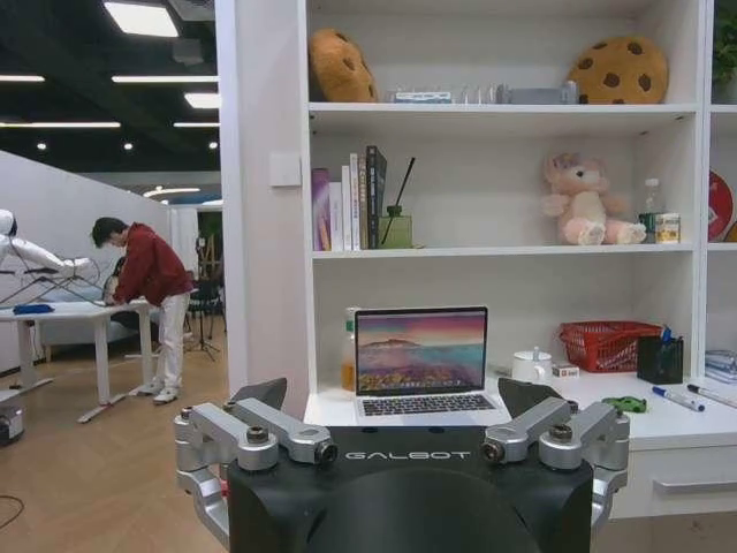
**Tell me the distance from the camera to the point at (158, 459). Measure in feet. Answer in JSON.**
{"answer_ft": 8.1}

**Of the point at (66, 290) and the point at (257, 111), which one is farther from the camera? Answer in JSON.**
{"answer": "point at (66, 290)"}

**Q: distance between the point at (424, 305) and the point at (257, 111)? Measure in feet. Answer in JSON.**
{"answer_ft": 2.4}

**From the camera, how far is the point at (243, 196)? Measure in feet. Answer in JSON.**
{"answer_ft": 4.2}

